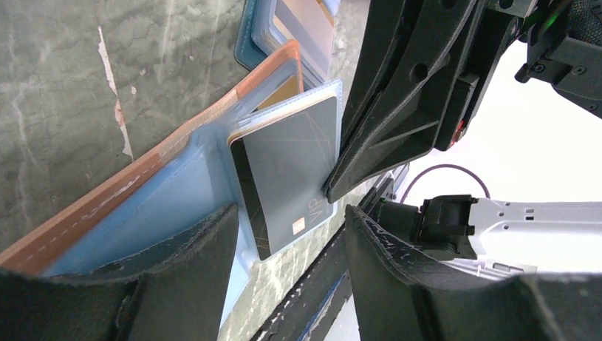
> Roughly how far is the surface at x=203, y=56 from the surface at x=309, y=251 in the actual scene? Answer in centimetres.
Around 21.7 cm
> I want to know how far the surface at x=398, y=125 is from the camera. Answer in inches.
Around 7.3 in
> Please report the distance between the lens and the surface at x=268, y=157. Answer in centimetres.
Around 13.8 cm
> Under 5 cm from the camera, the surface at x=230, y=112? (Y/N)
N
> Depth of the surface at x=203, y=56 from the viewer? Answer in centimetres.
Around 16.5 cm
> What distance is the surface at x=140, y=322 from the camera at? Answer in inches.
Around 2.4 in
